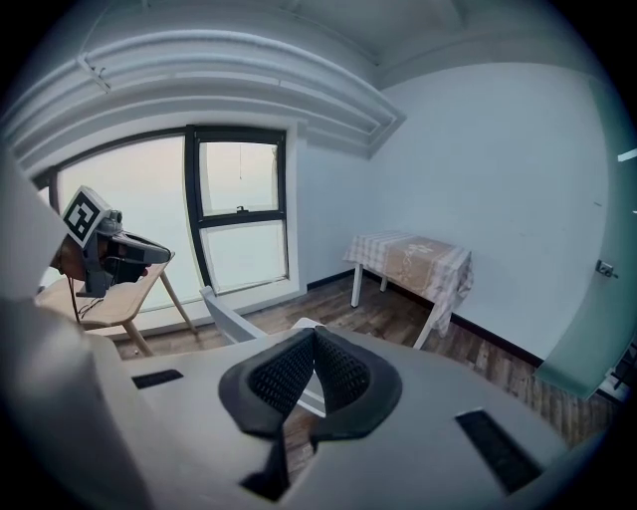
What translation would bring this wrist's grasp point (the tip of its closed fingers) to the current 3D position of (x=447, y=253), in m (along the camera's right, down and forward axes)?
(0.910, -0.043, 0.749)

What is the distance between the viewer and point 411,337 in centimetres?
107.8

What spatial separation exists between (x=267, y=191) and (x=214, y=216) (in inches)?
22.86

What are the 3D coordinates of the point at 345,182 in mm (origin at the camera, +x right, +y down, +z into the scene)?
(329, -788, 1613)

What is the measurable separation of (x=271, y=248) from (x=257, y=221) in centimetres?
35.9

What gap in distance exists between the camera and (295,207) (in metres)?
1.37

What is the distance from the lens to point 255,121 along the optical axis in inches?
40.04

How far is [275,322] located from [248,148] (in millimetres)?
1656

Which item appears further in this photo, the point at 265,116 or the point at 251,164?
the point at 251,164

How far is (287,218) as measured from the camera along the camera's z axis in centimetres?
157.9

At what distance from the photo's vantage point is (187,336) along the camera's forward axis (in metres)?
0.98

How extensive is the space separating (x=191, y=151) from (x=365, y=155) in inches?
73.54

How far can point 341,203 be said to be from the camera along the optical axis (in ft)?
5.47

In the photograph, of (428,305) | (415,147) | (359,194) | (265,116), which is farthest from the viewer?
(359,194)

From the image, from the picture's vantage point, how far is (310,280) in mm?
1746

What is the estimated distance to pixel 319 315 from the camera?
1.39 meters

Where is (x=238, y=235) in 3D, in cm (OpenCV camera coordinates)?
(-80.3, -16.9, 144.2)

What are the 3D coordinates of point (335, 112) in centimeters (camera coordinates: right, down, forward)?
(19.5, -143.3, 121.2)

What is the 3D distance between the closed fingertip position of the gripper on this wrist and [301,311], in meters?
1.44

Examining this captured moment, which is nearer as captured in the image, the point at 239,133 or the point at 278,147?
the point at 239,133

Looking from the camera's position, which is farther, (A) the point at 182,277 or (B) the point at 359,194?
(B) the point at 359,194

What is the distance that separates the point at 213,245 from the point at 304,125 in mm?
1428

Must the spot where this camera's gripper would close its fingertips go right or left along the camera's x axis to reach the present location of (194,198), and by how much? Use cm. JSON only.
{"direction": "left", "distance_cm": 105.9}

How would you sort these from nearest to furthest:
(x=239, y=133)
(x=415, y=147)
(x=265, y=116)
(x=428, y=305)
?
1. (x=265, y=116)
2. (x=239, y=133)
3. (x=415, y=147)
4. (x=428, y=305)

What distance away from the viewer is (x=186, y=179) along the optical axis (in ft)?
3.16

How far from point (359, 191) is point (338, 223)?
0.50 meters

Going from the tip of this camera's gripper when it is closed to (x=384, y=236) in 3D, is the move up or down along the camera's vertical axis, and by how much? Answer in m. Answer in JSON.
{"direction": "up", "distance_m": 0.188}
